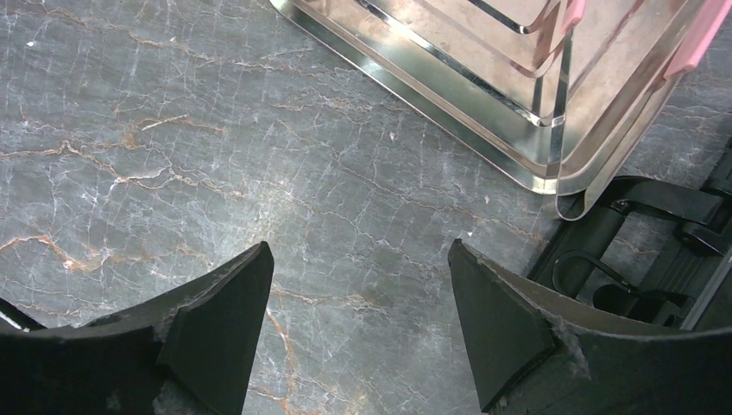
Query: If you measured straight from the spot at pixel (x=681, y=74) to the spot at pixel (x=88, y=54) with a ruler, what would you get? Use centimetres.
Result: Around 38.2 cm
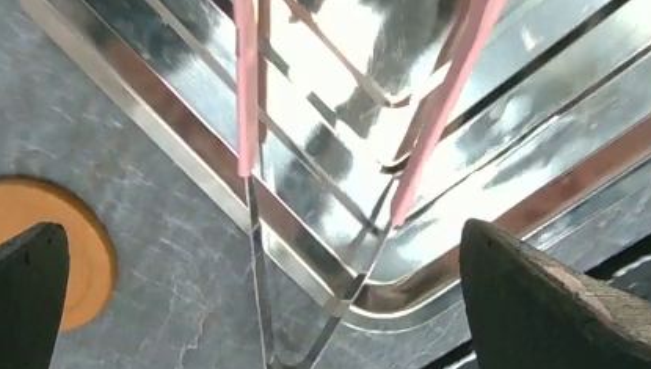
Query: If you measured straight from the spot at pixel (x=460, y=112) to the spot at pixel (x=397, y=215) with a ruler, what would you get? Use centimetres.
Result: Around 5.7 cm
